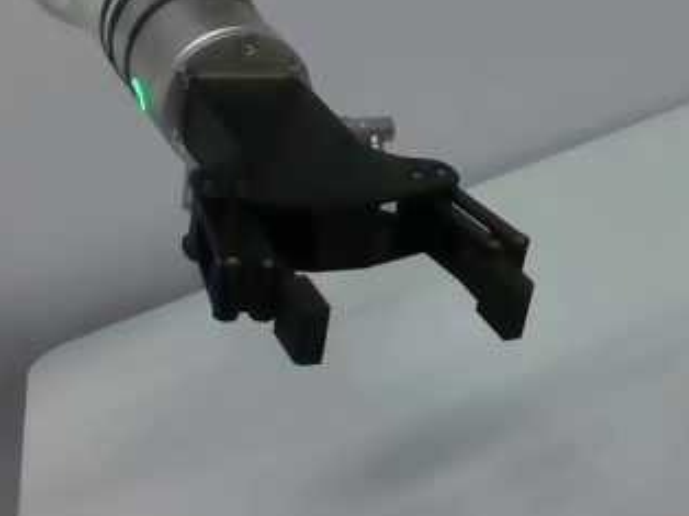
Camera distance of the spot at 385,411, in cm?
=> Around 64.4 centimeters
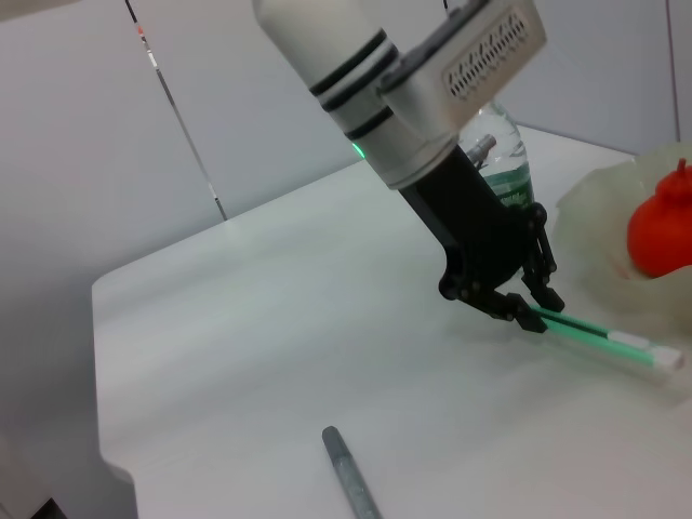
Camera distance of the spot at 569,93, in cm?
=> Around 75.6 centimeters
